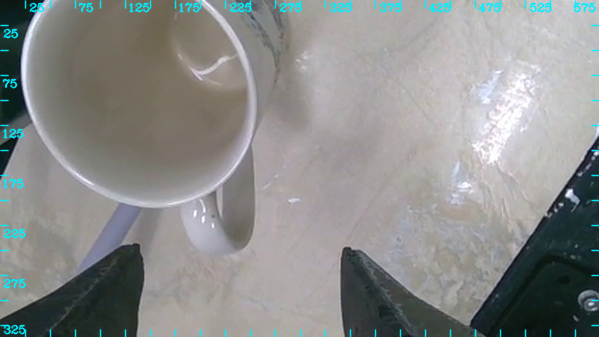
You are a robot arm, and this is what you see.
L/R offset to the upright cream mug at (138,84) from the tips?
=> About 5.6 centimeters left, I think.
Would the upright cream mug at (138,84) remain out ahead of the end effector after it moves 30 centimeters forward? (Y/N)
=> N
